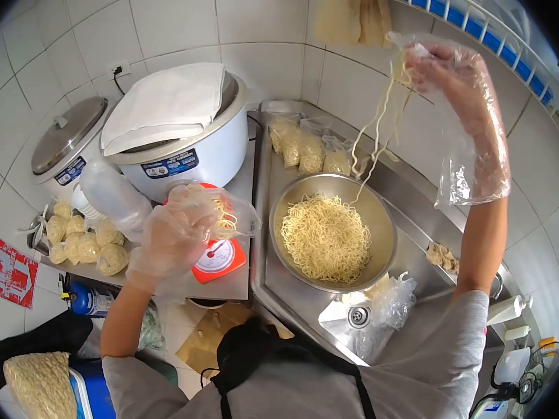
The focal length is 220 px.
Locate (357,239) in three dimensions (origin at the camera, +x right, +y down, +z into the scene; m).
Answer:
(0.234, 0.089, 0.610)

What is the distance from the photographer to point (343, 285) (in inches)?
20.85

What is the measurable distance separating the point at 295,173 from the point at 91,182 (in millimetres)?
660

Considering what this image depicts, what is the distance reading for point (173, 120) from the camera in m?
0.373

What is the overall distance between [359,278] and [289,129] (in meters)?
0.564

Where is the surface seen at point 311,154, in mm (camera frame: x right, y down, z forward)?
(112, -192, 730)

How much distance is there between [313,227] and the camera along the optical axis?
59.8 centimetres

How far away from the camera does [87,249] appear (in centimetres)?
45.7

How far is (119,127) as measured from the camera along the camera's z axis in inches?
14.62

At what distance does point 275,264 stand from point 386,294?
512 millimetres

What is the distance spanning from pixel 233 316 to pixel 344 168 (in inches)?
43.78

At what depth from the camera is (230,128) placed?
55.7cm

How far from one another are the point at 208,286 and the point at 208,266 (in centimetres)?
18.3

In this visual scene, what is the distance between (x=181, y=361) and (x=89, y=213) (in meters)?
1.110

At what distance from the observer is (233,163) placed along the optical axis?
0.635 m

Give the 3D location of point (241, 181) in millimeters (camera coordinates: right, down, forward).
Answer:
(-134, -101, 749)

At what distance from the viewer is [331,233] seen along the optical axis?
0.613m

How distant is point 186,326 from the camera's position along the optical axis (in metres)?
1.168
